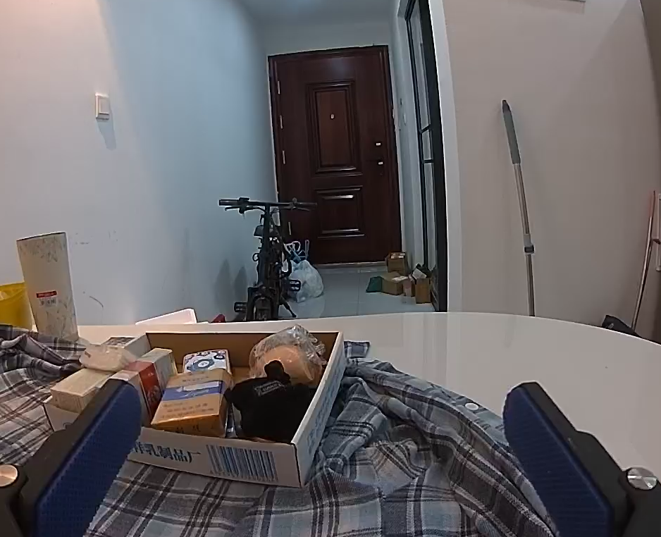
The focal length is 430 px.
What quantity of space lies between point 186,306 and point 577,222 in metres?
1.82

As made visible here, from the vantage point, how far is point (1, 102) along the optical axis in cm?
83.6

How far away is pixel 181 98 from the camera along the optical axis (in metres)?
2.03

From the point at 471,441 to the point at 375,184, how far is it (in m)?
4.07

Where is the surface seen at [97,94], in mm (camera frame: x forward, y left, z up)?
(1294, 828, 620)

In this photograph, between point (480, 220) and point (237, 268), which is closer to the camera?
point (480, 220)

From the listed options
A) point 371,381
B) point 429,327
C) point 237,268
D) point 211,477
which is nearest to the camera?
point 211,477

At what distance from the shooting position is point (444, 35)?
143.1cm

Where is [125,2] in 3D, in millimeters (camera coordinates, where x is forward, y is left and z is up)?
(1395, 840, 1096)

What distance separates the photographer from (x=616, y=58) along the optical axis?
1.33 m

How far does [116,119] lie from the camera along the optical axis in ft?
4.73

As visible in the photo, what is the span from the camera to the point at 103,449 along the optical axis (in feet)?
0.27

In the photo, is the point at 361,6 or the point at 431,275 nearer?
the point at 431,275

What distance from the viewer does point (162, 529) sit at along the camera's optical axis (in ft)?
0.74

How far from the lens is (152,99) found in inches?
67.50

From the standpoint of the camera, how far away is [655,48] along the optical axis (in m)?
1.25

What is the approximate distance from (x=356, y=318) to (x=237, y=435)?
357mm

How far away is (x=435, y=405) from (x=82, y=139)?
1.39 metres

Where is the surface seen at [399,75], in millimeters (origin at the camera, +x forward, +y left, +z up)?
(3511, -618, 1694)

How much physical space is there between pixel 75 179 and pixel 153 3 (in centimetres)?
103.6

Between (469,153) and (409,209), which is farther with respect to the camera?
(409,209)

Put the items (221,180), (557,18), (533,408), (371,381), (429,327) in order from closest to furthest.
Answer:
(533,408), (371,381), (429,327), (557,18), (221,180)

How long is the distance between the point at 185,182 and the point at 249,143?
132.4 centimetres
